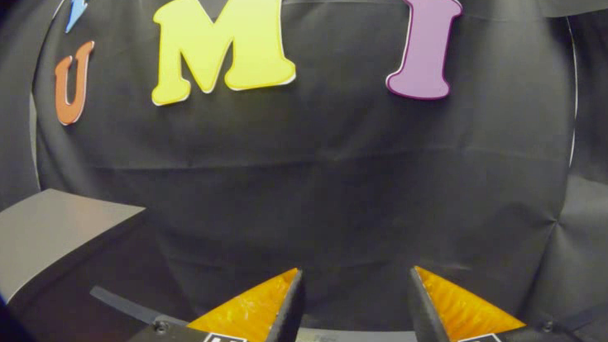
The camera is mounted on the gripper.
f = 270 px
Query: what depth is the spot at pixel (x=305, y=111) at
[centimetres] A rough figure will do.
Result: It's roughly 48 centimetres from the lens.
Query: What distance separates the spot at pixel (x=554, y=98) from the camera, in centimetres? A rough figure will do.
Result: Maybe 35 centimetres.
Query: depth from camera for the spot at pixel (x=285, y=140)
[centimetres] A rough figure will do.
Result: About 51 centimetres from the camera.
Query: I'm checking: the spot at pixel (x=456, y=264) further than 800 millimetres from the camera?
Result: no
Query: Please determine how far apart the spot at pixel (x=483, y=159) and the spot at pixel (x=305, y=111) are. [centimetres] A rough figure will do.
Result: About 37 centimetres apart.
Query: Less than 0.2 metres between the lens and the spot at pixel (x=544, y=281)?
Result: no
